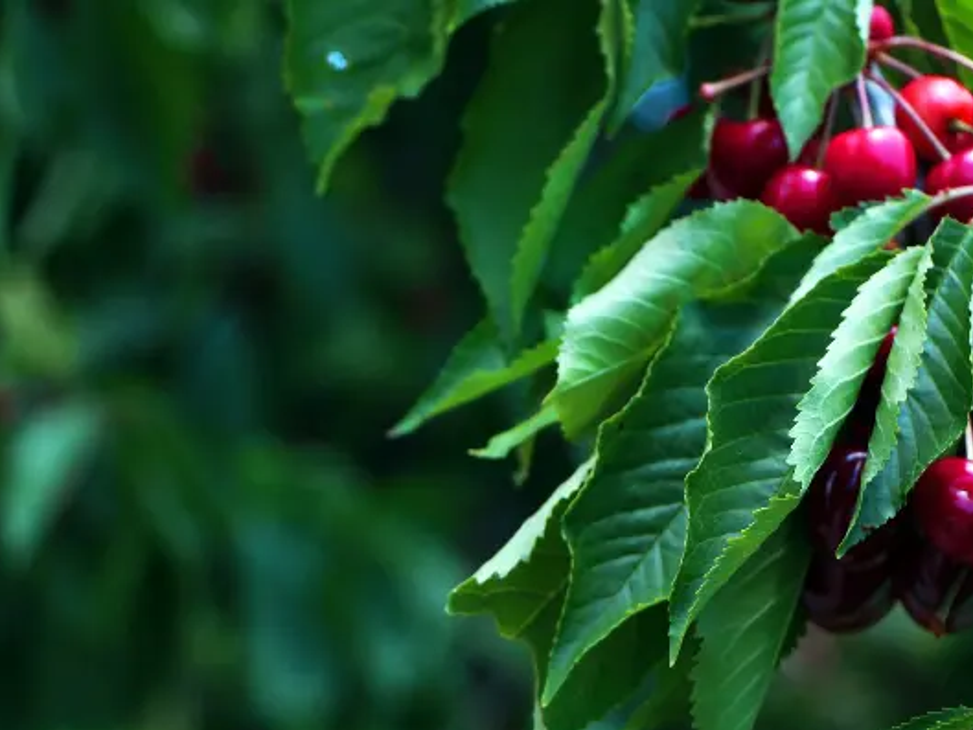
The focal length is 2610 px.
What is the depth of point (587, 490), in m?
0.52
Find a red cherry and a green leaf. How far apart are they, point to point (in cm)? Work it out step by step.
Red cherry: pixel (972, 512), depth ~ 51.6 cm
Green leaf: pixel (769, 418), depth ~ 51.5 cm
Gap in the image plane ~ 4.4 cm
Depth gap = 51.6 - 51.5 = 0.1 cm
Straight-line distance = sqrt(gap in the image plane**2 + depth gap**2) = sqrt(4.4**2 + 0.1**2) = 4.4 cm
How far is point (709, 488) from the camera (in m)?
0.50
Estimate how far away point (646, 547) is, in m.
0.52
